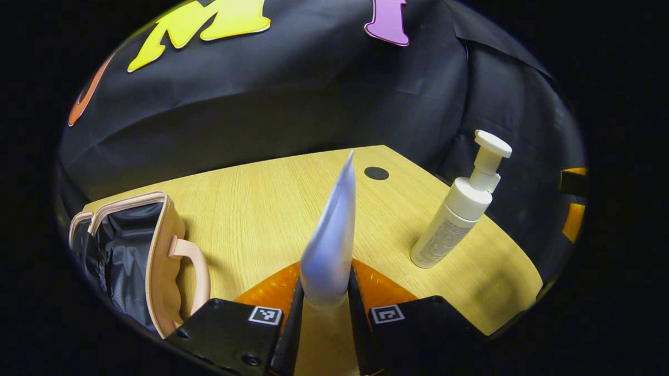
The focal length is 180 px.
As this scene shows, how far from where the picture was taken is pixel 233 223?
224 mm

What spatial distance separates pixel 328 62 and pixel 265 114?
179mm

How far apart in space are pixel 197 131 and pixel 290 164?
0.712ft

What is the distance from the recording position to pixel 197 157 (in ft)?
0.937

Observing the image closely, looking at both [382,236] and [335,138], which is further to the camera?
[335,138]

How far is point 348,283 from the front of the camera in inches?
4.10

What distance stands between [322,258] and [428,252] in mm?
155

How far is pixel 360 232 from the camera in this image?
0.768 ft

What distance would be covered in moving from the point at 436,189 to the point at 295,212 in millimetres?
293

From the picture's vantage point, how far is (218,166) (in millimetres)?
321

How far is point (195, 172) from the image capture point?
30.1cm

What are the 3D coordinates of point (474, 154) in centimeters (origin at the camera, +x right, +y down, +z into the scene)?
(45.4, -12.3, 43.1)

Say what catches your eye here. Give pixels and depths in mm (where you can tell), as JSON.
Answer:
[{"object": "white squeeze tube", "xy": [330, 246], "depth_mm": 82}, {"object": "open pink suitcase", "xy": [162, 246]}]

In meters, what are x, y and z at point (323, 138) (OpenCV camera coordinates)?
(-0.026, -0.131, 0.393)

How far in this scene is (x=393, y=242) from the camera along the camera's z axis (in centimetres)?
22.2

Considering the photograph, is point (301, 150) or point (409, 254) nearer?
point (409, 254)

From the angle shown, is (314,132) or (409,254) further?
(314,132)

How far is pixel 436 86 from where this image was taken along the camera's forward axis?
39.6 centimetres
